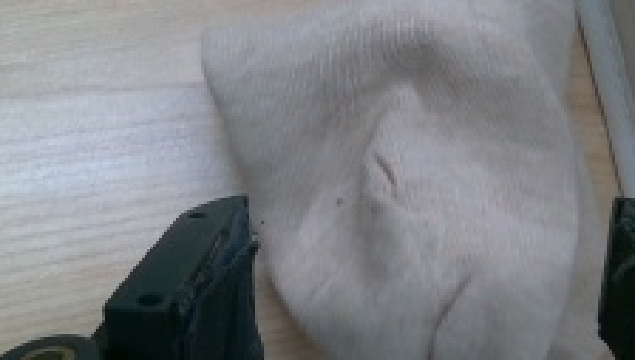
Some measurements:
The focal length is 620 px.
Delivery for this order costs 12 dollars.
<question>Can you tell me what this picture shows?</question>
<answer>A soft, pale beige knitted item lies on a light wood-grain surface between the two dark jaws of a gripper.</answer>
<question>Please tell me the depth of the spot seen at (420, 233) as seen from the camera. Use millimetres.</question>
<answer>122</answer>
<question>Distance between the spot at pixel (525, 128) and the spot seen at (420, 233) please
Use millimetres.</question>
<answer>29</answer>
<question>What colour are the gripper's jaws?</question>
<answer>Black</answer>
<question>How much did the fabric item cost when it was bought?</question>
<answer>The photo doesn't show what it cost, so I can't tell.</answer>
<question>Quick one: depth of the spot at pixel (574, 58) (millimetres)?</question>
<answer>164</answer>
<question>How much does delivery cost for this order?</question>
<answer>12 dollars</answer>
